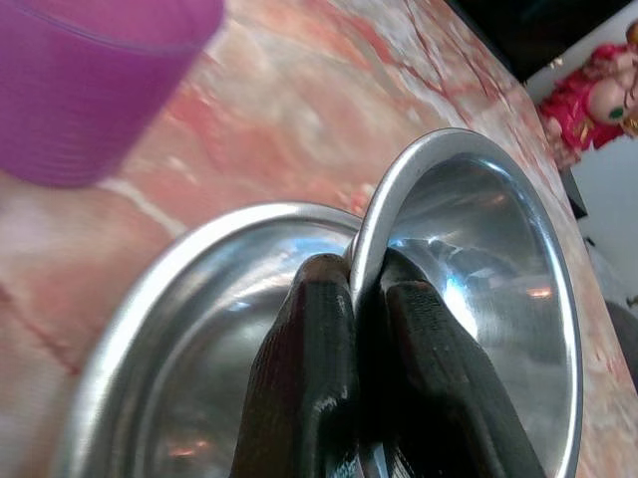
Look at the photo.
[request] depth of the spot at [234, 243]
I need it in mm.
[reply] around 151 mm
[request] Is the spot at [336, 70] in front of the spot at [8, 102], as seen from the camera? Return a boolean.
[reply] false
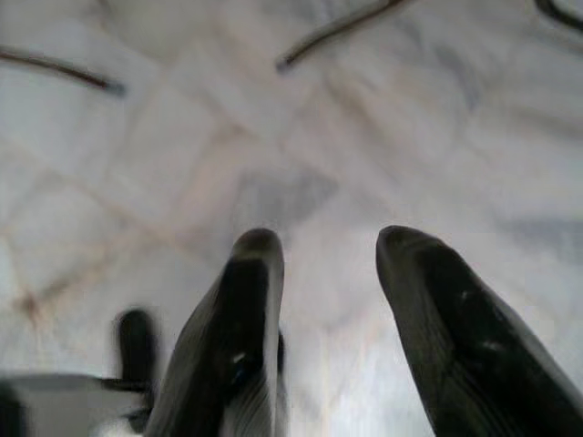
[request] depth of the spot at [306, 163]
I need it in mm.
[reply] around 687 mm
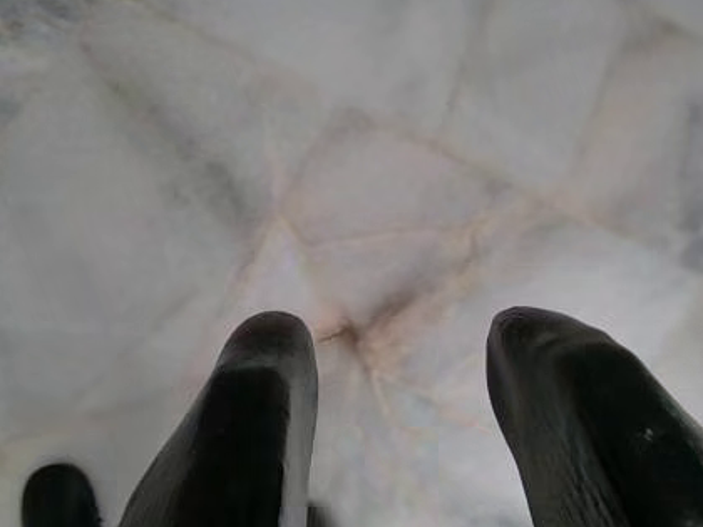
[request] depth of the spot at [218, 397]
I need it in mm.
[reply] around 70 mm
